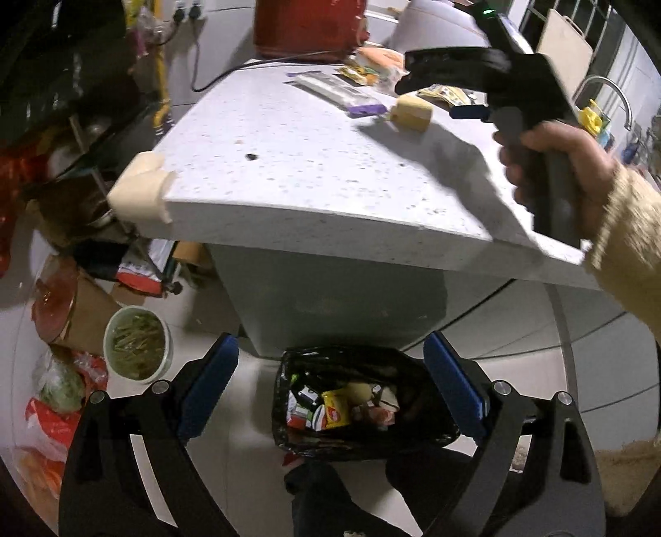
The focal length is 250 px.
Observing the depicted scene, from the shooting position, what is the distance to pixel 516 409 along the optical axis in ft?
0.181

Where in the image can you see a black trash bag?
(363, 437)

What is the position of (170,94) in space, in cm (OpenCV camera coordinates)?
(-47.4, -51.1, 49.8)

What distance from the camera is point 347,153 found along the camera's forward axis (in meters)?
0.191

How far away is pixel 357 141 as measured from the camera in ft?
0.669

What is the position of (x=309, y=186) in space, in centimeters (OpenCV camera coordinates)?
(-1.5, -5.5, 16.3)

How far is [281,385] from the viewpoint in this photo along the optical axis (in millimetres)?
443

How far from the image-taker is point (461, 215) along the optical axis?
0.579 feet

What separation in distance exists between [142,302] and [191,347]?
302mm

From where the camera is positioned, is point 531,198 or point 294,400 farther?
point 294,400

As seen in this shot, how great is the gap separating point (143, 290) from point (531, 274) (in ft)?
3.620

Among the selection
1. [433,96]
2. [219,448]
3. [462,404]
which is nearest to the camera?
[462,404]

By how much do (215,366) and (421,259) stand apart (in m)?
0.164

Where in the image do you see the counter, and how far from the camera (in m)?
[313,164], 0.176 m

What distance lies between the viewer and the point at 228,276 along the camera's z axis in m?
0.301

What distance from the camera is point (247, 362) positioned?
2.645 ft

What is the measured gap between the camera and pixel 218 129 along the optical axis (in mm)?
189

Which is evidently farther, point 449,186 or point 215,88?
point 215,88

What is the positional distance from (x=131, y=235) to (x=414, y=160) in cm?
78.7
